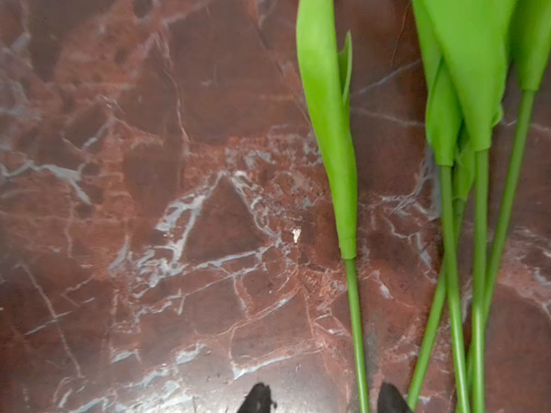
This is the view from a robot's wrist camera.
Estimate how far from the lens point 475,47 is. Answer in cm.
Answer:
10.5 cm
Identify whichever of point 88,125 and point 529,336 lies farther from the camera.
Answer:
Point 88,125
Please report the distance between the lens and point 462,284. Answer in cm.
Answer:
13.2 cm
